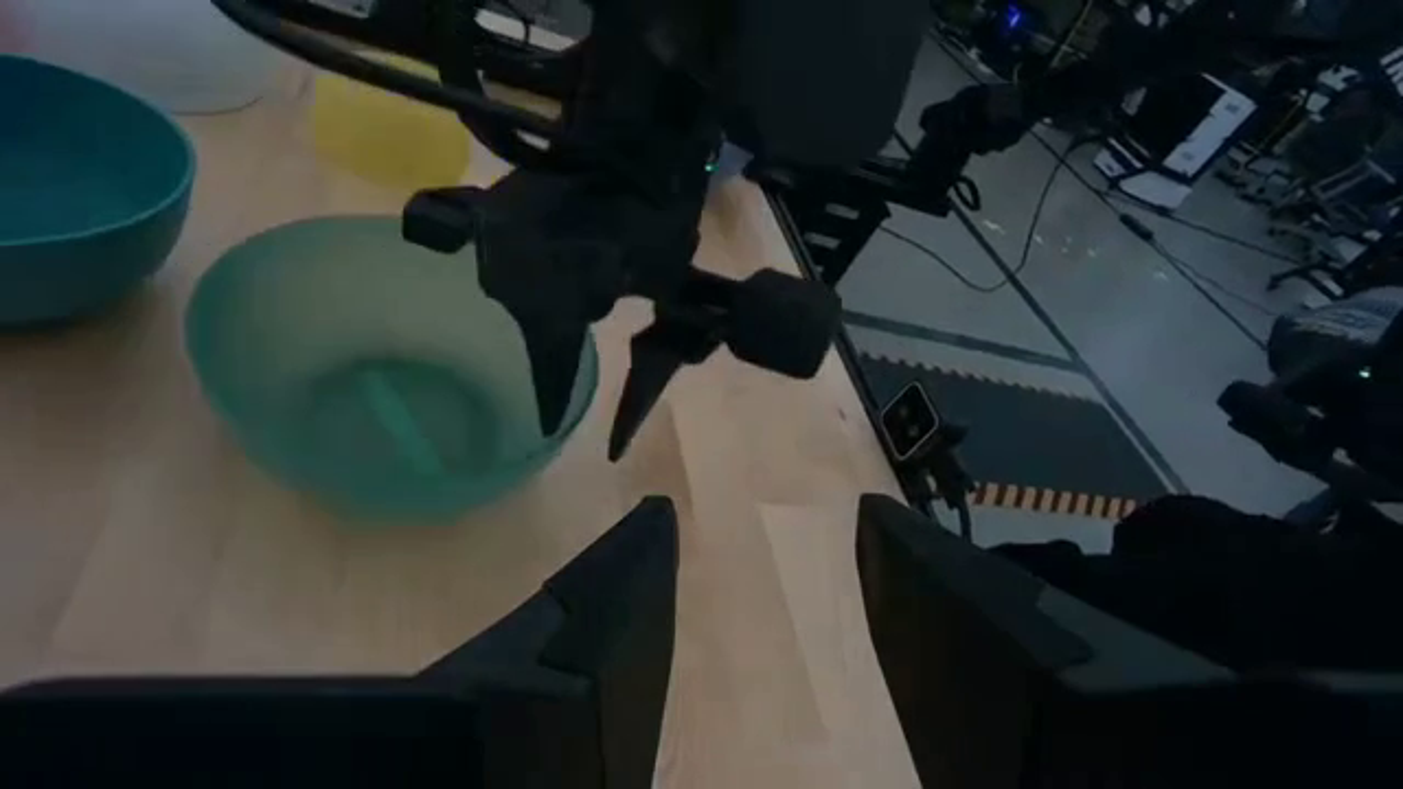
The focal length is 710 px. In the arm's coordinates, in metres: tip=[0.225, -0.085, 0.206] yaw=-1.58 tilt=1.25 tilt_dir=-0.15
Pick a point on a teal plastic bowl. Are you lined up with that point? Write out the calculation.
Teal plastic bowl: at (95, 152)
Where the gripper would land if it went straight down: below the image
Error right in the image: about -0.277 m
Error up in the image: about 0.281 m
Image right, in the arm's axes = (cos(yaw), sin(yaw)) = (cos(-1.58), sin(-1.58)) = (-0.009, -1.000)
Image up, in the arm's axes = (-sin(yaw), cos(yaw)) = (1.000, -0.009)
Move = error right * image right + error up * image up = -0.277 * (-0.009, -1.000) + 0.281 * (1.000, -0.009) = (0.283, 0.274) m
New position = tip + move = (0.225, -0.085) + (0.283, 0.274) = (0.508, 0.189) m
Length of the move = sqrt(0.283^2 + 0.274^2) = 0.394 m
Lined up (within 0.02 m)? 0.394 >= 0.02, so no
